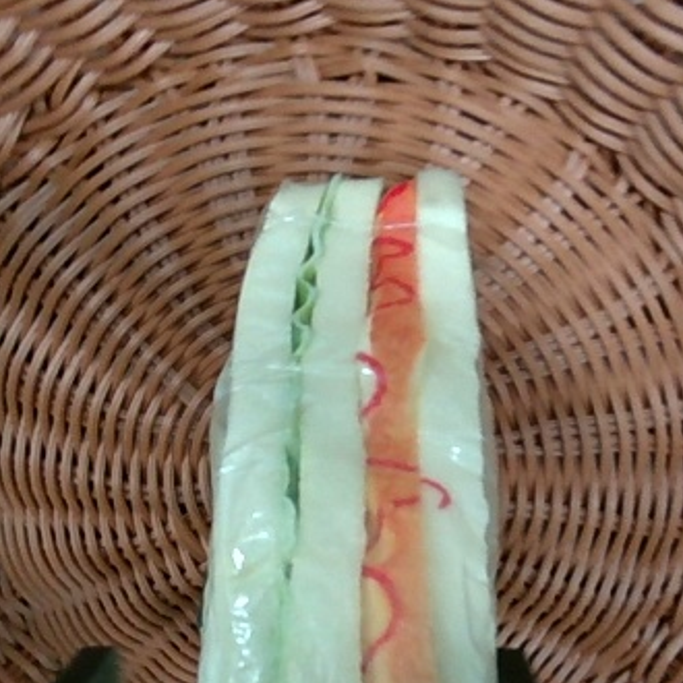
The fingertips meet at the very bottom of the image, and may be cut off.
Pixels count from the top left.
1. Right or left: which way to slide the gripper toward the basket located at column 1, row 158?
left
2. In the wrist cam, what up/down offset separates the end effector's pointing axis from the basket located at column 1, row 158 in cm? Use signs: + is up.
11.0
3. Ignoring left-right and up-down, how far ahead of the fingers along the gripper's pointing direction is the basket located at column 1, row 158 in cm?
6.0
